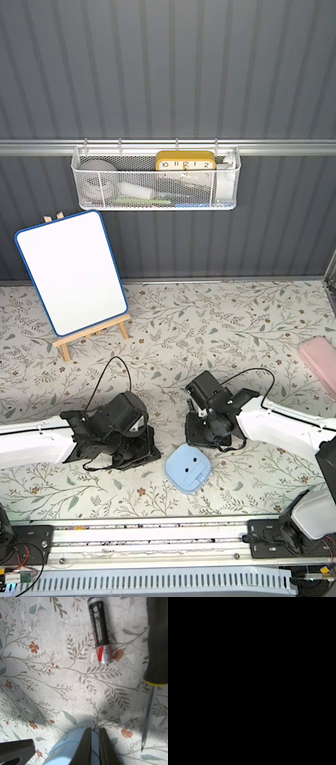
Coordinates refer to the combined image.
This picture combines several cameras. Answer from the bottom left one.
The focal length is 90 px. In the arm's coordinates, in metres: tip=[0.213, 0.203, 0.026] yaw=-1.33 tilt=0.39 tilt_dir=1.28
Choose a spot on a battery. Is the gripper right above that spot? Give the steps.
Battery: at (100, 631)
Where the gripper would land: (101, 720)
Error right in the picture: about 0.001 m
Error up in the picture: about 0.087 m
Picture right, in the arm's axes = (cos(yaw), sin(yaw)) = (cos(-1.33), sin(-1.33)) = (0.238, -0.971)
Picture up, in the arm's axes = (-sin(yaw), cos(yaw)) = (0.971, 0.238)
Move = error right * picture right + error up * picture up = 0.001 * (0.238, -0.971) + 0.087 * (0.971, 0.238) = (0.085, 0.020) m
New position = tip + move = (0.213, 0.203) + (0.085, 0.020) = (0.298, 0.223) m
Length of the move = sqrt(0.085^2 + 0.020^2) = 0.087 m
Lined up (within 0.02 m)? 0.087 >= 0.02, so no
